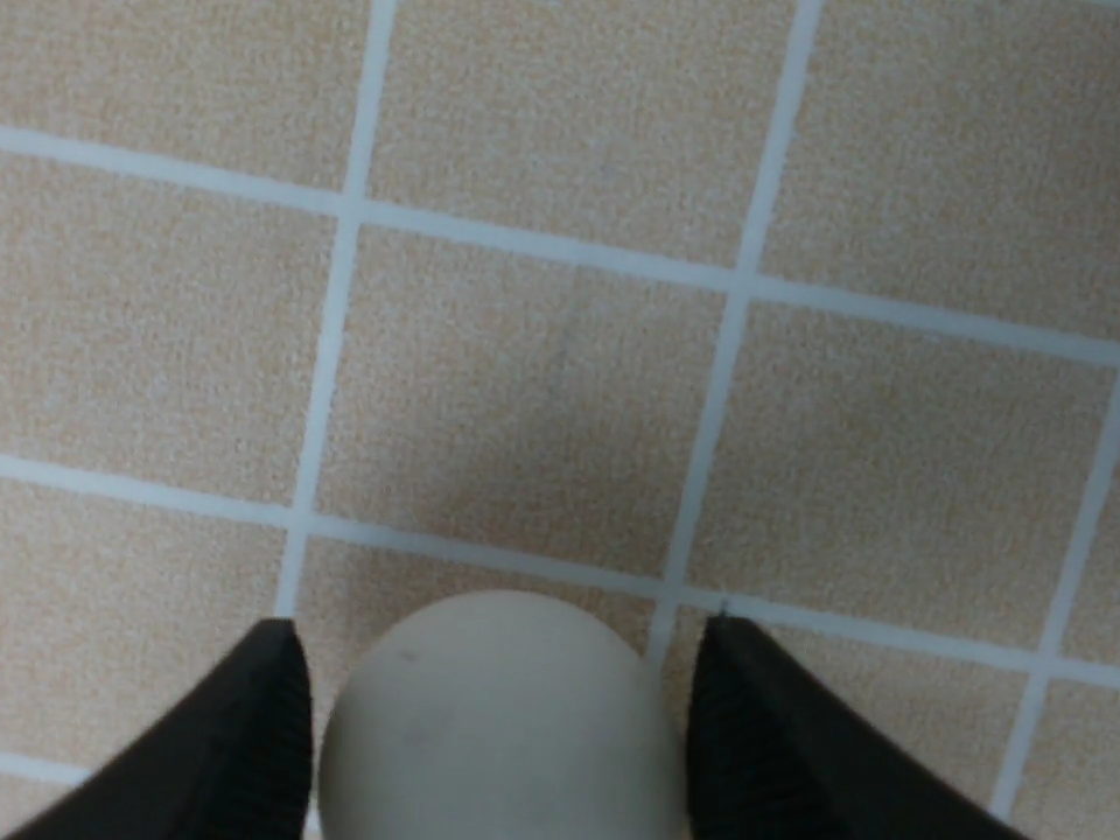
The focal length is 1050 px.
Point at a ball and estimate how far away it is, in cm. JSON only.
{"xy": [499, 733], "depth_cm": 10.0}
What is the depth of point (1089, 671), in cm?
13.2
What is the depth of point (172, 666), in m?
0.134
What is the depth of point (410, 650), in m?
0.108
